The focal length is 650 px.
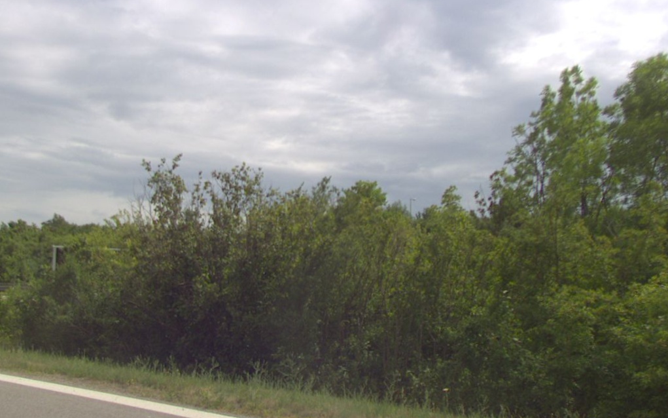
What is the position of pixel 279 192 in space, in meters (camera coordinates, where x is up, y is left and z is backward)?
(0.36, 1.26, -14.90)

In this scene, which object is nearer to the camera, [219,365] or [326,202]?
[219,365]

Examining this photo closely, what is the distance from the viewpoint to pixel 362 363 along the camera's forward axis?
13.8 m

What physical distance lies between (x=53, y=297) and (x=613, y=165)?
13.8 meters

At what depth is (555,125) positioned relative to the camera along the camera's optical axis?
18.1 metres

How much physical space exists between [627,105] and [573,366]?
8.97m

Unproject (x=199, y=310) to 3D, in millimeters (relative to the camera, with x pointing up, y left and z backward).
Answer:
(-2128, 2905, -13767)

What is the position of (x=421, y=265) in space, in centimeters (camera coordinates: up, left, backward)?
(-105, -161, -1276)

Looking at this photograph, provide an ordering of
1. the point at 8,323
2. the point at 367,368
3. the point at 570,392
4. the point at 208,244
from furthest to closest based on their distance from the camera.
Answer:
the point at 8,323, the point at 208,244, the point at 367,368, the point at 570,392

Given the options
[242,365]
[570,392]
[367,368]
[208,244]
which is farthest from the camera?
[208,244]

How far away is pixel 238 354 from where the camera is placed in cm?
1382

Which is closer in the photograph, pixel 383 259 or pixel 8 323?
pixel 383 259

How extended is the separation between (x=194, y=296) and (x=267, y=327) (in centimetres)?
296

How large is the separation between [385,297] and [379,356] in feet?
3.83

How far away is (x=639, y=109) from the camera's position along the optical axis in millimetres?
17228

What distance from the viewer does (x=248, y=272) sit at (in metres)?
13.3

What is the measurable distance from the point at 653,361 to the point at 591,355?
1.73m

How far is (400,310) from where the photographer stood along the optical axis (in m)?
12.7

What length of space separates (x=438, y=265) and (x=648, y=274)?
4433 mm

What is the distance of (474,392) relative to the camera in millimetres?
11991

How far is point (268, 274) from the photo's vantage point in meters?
13.7

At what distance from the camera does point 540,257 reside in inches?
481

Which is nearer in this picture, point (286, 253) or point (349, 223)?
point (286, 253)
